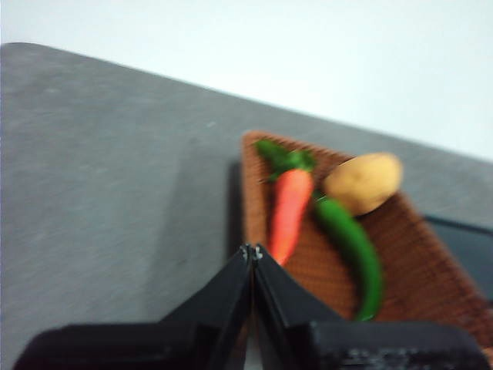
By how much should the gripper move forward to bring its tips level with the brown wicker basket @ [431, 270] in cm? Leave out the unit.

17

sideways and vertical correction to aim the gripper at the brown wicker basket in cm? Leave out the unit. Count left and down as positive.

(-16, 12)

How far the fingers are from the dark-green pepper in cm? Leave out the unit.

24

Quick one: fingertip distance to the tan potato in cm? Leave out the unit.

30

